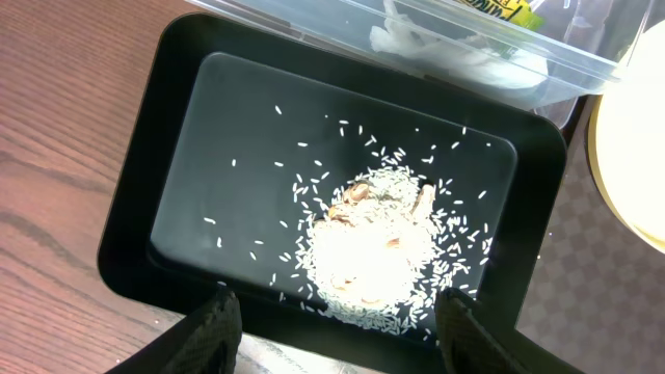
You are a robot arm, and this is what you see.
For the TCP to reach the black tray at (255, 72), what translation is needed in the TCP frame, in cm? 5.8 to the left / 4.0 up / 18.9 forward
